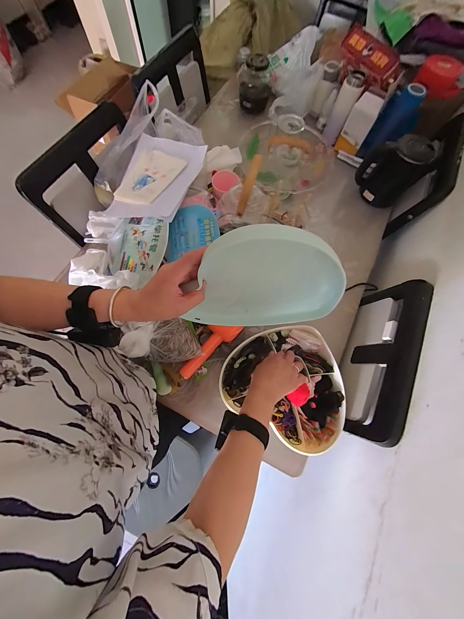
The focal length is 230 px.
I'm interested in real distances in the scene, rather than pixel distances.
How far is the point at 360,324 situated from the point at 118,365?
61.1 centimetres

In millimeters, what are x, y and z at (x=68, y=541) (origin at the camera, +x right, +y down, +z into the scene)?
(-122, 174, 171)

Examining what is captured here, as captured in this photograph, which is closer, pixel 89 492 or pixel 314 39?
pixel 89 492

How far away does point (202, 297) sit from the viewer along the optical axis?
0.322 metres

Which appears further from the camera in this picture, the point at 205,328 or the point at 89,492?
the point at 205,328

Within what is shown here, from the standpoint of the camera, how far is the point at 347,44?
73.0 centimetres

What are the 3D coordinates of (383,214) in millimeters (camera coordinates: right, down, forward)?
(533, -333, 804)

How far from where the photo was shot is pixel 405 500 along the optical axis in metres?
0.365

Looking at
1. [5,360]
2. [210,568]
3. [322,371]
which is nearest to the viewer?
[5,360]

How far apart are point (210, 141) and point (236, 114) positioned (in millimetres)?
165

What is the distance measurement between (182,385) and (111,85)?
1385 mm

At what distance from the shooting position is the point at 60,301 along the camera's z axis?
33.3 cm

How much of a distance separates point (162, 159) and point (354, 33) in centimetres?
72.5

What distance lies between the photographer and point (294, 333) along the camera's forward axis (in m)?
0.566

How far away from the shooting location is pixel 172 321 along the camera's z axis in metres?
0.534

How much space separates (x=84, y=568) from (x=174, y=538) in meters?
0.089

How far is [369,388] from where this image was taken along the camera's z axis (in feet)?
1.667

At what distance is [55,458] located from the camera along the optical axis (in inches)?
7.36

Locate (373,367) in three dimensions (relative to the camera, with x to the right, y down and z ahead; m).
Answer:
(0.327, 0.133, 0.529)

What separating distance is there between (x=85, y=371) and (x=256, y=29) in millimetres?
1534

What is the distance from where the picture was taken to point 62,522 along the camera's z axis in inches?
6.75

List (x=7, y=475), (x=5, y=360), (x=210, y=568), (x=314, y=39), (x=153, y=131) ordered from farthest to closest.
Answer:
(x=314, y=39), (x=153, y=131), (x=210, y=568), (x=5, y=360), (x=7, y=475)

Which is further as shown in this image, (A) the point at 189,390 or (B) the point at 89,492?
(A) the point at 189,390
